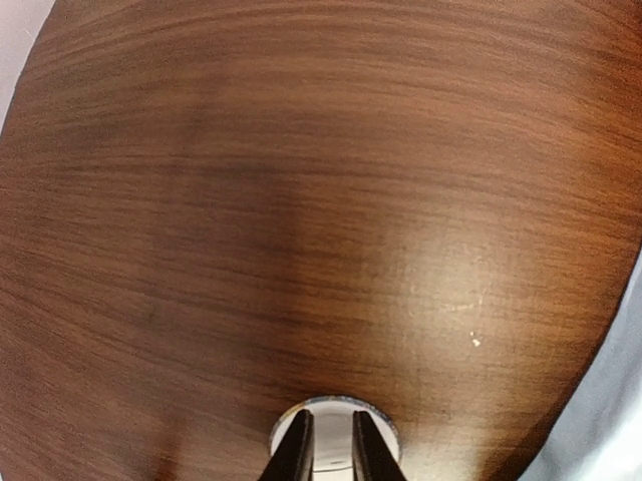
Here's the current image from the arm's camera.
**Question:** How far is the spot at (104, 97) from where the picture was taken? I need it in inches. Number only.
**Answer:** 4.3

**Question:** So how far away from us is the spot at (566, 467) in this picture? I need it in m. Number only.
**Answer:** 0.072

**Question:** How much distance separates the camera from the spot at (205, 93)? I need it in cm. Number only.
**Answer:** 10.6

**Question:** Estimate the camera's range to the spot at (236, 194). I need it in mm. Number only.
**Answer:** 103

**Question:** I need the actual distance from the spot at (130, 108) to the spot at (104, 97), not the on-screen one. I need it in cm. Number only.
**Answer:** 1.8

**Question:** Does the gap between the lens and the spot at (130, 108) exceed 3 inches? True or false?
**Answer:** true

